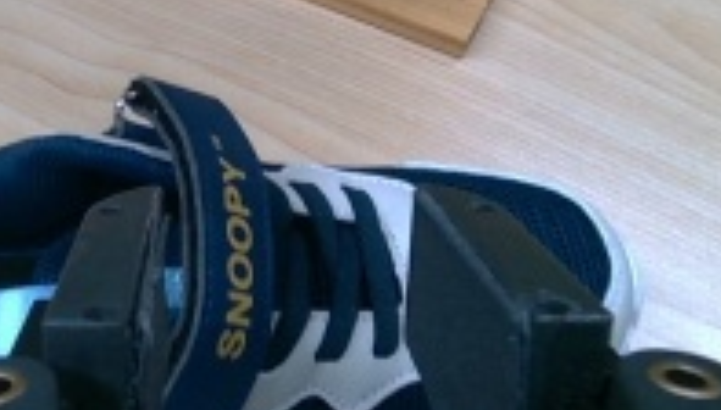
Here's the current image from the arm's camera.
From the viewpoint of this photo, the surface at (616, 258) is 20.8 cm away.
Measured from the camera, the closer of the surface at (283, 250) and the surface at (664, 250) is the surface at (283, 250).
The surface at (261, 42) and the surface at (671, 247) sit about 15.2 cm from each other.
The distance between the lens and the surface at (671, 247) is 26.4 cm.
